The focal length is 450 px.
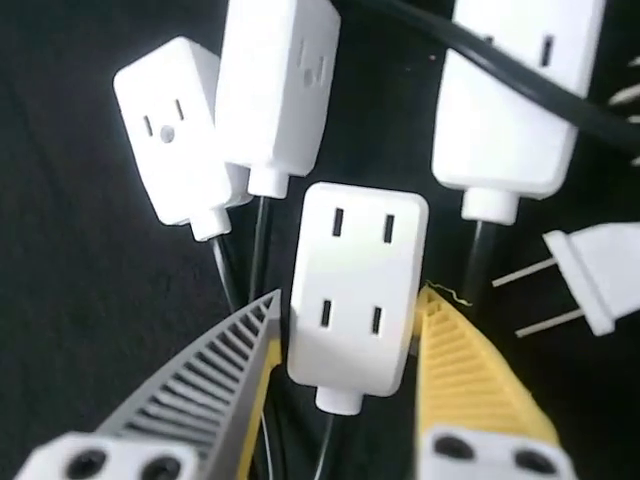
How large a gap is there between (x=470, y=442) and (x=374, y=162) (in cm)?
8.1

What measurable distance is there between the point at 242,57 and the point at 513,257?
0.087 metres

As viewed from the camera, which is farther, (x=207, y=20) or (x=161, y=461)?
(x=207, y=20)

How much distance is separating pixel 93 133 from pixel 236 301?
0.090 meters

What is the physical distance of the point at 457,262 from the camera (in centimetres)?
12.2

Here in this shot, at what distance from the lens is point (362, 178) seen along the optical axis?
0.133 m

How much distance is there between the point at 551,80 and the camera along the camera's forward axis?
9.7 centimetres

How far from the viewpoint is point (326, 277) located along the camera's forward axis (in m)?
0.110

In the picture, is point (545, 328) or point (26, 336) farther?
point (26, 336)

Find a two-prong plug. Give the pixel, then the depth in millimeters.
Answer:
[589, 275], 100 millimeters

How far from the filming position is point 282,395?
0.138m

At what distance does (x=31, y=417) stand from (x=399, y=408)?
0.146m

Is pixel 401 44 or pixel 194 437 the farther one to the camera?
pixel 401 44

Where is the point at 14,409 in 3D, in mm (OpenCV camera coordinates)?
(-118, 70, 182)

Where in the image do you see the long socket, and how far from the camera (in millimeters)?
(503, 140), 103 millimeters

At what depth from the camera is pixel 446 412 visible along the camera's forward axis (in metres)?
0.084

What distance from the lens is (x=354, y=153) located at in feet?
0.443

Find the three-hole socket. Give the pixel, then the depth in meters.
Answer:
(175, 130), 0.134 meters

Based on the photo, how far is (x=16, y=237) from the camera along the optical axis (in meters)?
0.188

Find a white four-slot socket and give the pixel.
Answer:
(354, 270)

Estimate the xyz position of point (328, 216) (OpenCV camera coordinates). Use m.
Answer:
(0.005, -0.005, 0.111)
